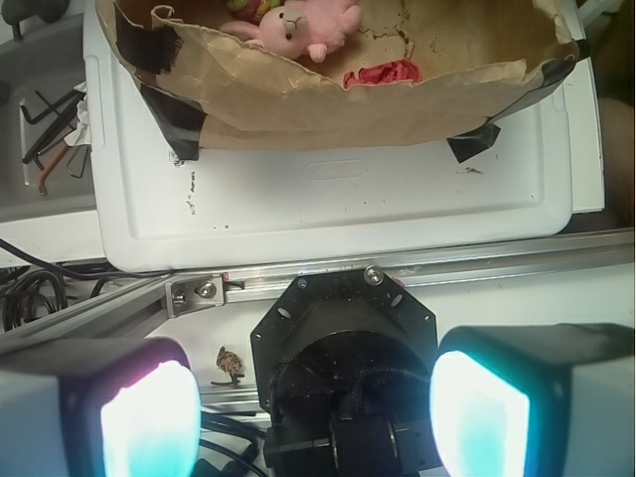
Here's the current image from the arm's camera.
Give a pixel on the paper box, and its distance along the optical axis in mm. 377,115, 175 millimetres
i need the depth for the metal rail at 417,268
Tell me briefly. The camera sees the metal rail at 417,268 at a depth of 293 millimetres.
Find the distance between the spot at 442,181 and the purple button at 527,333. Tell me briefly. I don't see the purple button anywhere in the frame.
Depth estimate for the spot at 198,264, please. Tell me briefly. The distance between the lens and the spot at 198,264 is 293 millimetres.
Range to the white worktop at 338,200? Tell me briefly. The range from the camera to the white worktop at 338,200 is 288 millimetres.
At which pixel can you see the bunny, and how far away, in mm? 302,28, 232 millimetres
